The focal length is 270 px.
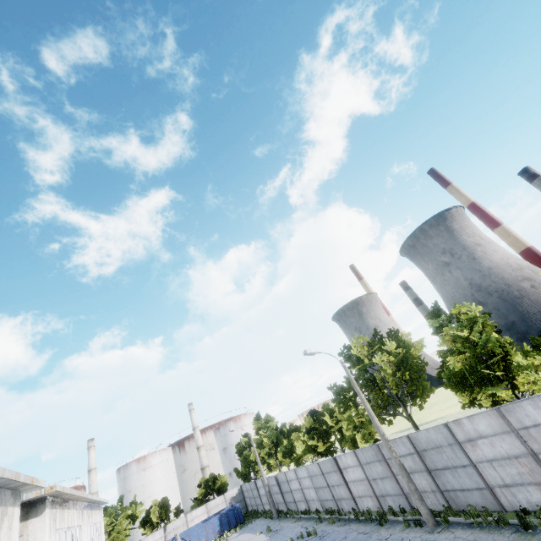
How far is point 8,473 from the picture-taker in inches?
238

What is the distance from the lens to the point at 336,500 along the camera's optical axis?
22547 mm

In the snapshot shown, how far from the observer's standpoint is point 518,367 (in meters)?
13.2

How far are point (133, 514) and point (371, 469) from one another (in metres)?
41.8

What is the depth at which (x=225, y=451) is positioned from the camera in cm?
7444

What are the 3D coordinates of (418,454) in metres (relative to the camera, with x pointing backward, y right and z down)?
(-15.32, 8.40, 10.41)

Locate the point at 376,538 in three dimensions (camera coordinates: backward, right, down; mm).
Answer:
(-15266, 5987, 15146)

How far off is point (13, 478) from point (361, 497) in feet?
72.3

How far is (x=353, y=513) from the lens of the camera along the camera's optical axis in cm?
1939

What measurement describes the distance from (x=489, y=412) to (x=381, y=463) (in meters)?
8.95

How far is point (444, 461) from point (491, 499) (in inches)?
82.5

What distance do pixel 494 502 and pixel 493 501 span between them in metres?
0.04

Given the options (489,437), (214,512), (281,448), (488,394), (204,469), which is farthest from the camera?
(204,469)

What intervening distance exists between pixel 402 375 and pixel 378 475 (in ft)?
22.7

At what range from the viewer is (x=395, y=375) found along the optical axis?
1959cm

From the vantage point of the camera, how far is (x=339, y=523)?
1986 centimetres

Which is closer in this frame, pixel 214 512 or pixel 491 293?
pixel 214 512

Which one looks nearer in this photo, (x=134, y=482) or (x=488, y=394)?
(x=488, y=394)

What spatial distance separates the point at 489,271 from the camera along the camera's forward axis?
76250 millimetres

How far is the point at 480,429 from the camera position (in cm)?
1246

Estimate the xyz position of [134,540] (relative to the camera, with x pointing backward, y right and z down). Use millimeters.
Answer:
(-57500, -28840, 57410)

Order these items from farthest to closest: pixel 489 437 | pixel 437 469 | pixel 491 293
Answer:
1. pixel 491 293
2. pixel 437 469
3. pixel 489 437
